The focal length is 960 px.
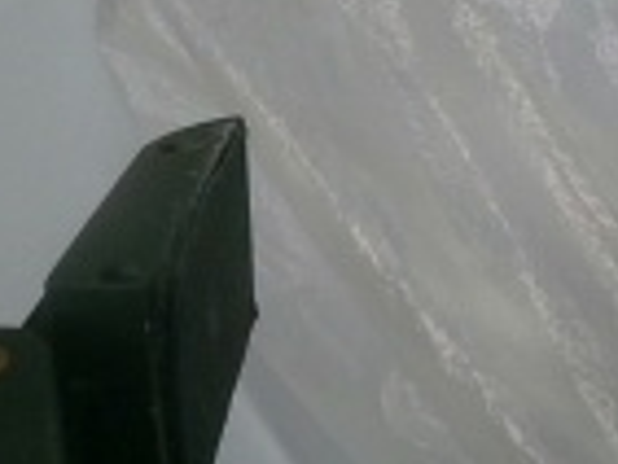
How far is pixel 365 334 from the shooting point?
0.17 meters

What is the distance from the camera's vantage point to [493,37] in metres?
0.18

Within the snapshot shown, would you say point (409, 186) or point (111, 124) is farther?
point (111, 124)

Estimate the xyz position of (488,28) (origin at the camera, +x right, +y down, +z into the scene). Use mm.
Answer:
(36, -41, 185)

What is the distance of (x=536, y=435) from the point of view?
0.489 ft

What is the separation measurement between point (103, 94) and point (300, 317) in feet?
0.24

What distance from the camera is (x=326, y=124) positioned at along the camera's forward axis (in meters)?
0.19

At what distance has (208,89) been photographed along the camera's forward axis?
0.655ft

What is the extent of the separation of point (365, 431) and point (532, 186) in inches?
2.02

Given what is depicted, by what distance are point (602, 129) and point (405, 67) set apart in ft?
0.13

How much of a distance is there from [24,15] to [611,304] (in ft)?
0.49

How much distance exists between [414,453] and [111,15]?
0.400ft

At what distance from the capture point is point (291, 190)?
7.18 inches

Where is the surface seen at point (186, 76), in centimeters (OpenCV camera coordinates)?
(-2.5, -3.3, 20.3)

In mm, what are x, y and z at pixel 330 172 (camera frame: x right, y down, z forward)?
(5, -11, 181)

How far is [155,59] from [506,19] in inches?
2.98

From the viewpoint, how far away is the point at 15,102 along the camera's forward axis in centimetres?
21.5

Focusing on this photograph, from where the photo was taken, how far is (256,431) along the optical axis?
0.543 feet

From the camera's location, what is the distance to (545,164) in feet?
0.55
